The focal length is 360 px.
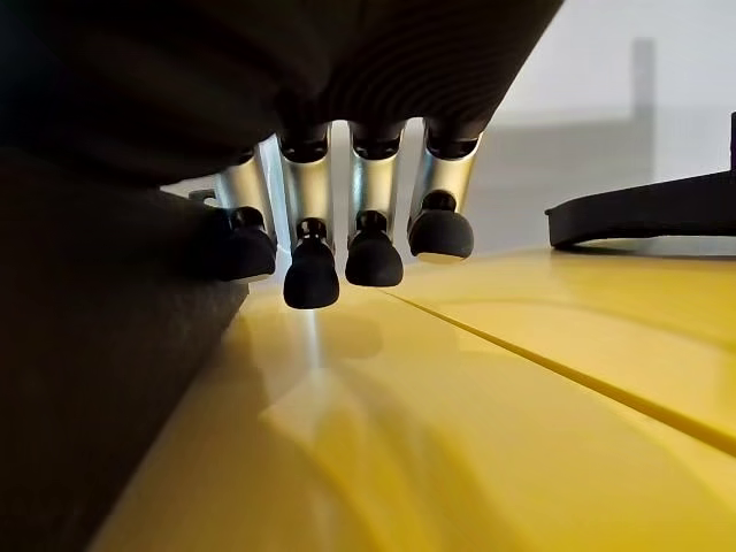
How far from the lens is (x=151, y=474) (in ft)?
0.26

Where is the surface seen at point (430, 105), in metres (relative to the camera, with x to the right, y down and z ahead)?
(0.017, -0.040, 0.076)

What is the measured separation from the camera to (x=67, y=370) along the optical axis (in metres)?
0.07

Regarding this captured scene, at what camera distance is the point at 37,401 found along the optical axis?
2.62 inches

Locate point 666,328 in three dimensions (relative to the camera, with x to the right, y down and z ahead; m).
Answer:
(0.101, 0.011, 0.116)

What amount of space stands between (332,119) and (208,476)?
81 millimetres

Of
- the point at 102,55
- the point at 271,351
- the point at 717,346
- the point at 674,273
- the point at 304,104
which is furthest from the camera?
the point at 674,273

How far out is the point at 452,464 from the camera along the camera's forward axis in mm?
71

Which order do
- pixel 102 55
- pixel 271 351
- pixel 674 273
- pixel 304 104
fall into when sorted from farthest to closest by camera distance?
pixel 674 273
pixel 271 351
pixel 304 104
pixel 102 55

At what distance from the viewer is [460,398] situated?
3.67 inches

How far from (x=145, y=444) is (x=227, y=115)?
7.7cm

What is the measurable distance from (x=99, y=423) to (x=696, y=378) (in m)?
0.14

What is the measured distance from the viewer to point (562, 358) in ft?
0.35

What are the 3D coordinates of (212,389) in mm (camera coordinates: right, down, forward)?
(-44, 30, 116)

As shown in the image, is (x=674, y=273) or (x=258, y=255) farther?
(x=674, y=273)

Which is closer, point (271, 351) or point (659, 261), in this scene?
point (271, 351)

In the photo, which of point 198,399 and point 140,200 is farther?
point 198,399

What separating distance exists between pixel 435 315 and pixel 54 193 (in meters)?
0.14

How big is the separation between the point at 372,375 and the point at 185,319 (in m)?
0.06

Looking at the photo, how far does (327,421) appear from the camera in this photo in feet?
0.29

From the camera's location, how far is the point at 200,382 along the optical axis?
0.12 meters

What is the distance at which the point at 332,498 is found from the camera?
2.62 inches

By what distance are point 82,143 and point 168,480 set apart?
6.7cm
